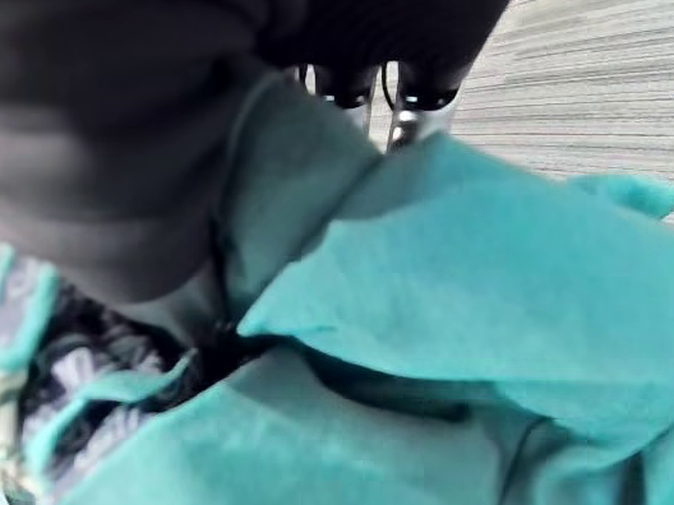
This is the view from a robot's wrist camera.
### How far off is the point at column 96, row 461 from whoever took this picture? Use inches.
3 in

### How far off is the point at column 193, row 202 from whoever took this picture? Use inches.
3 in

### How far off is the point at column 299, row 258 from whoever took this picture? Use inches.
3 in

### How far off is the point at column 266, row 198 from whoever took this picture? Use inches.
3 in

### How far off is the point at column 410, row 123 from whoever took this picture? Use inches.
5 in

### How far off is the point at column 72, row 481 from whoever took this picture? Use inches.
3 in

